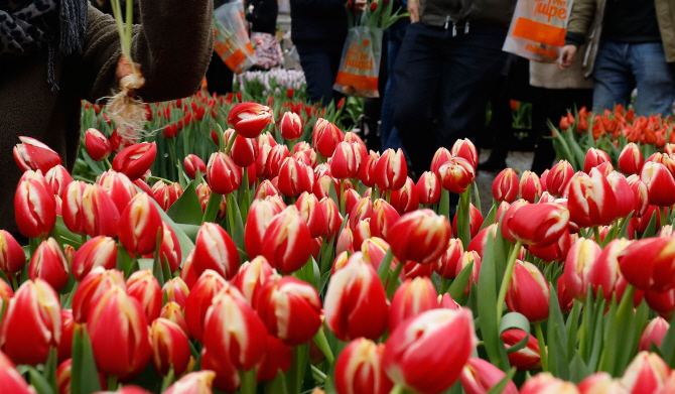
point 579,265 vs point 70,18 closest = point 579,265
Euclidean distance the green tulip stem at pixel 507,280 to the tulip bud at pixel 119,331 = 300mm
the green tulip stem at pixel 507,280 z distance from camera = 751mm
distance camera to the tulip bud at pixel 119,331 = 680mm
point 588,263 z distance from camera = 731mm
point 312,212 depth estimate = 787mm
